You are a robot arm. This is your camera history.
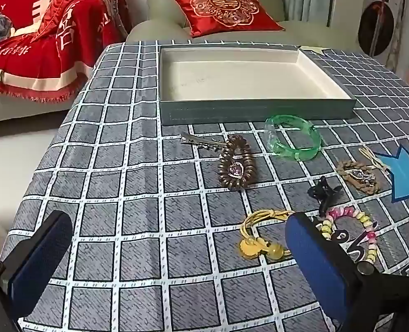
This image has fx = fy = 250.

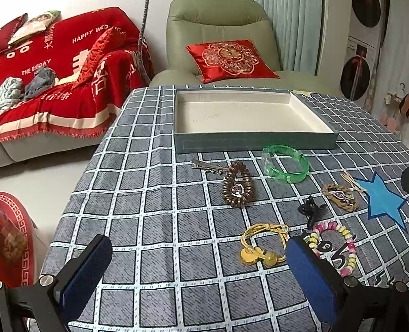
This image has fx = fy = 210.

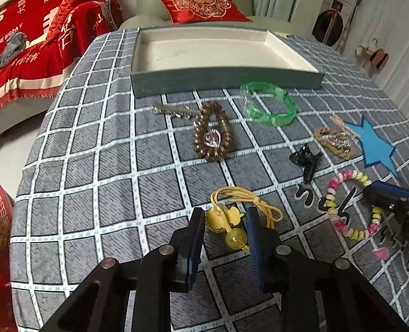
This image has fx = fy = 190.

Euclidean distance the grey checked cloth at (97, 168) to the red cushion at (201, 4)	986 mm
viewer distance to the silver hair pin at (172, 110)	204 mm
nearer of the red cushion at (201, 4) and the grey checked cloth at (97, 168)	the grey checked cloth
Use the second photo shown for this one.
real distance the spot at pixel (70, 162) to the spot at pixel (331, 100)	1448 mm
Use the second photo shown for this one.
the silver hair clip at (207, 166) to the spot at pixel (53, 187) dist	1160 mm
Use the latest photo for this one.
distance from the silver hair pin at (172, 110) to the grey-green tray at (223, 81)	78 mm
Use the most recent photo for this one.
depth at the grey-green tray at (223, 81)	229 mm
